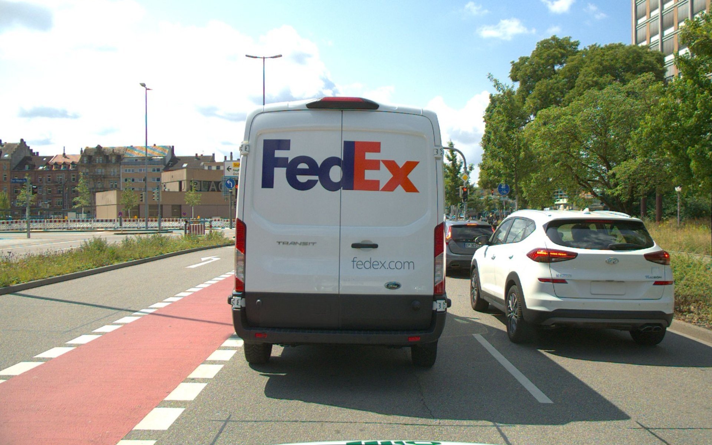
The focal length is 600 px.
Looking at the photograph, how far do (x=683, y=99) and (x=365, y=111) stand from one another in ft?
56.5

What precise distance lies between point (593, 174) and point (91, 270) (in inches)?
1035

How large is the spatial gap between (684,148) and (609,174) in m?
16.2

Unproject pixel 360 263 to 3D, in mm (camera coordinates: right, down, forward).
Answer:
(-15, 379, 5291)

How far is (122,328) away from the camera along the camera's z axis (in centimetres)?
818

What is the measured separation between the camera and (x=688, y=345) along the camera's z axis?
24.6 feet

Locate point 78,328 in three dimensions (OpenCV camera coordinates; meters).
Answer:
(-3.81, 1.39, 8.04)

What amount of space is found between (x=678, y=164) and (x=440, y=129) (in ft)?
55.4

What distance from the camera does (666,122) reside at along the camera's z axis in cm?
1859

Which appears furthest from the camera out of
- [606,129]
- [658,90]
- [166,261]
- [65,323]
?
[606,129]

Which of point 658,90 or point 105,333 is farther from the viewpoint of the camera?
point 658,90

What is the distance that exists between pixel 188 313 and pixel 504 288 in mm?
4826

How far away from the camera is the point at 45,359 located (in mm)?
6293

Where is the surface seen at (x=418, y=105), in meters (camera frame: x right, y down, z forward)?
(0.52, -0.99, 5.51)

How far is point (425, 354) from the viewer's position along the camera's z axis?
17.5 ft

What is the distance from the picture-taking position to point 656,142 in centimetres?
1906

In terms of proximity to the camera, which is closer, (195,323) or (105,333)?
(105,333)

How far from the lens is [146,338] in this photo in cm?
749

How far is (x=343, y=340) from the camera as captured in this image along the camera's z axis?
5.16 metres

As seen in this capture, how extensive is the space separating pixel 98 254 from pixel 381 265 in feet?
44.9

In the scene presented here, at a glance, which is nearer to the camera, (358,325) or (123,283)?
(358,325)

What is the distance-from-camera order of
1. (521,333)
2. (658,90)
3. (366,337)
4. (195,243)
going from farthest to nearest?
(195,243), (658,90), (521,333), (366,337)

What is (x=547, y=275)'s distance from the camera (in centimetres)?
694
